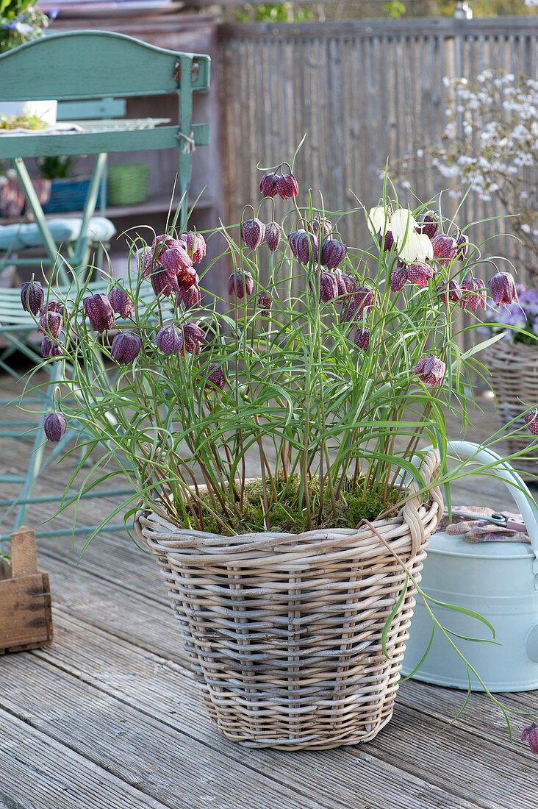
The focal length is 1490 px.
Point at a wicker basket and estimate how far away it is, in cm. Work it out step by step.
Position in the image: (297, 623)
Opposite edges: (185, 647), (414, 591)
Apparent span = sqrt((414 - 185)**2 + (647 - 591)**2) = 236 px
Actual span ~ 28.0 cm
Depth = focal length * actual span / apparent span = 1490 * 28.0 / 236 = 176.8 cm
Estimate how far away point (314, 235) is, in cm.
171.6
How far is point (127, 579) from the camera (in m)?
2.495
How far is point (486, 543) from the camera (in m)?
2.012
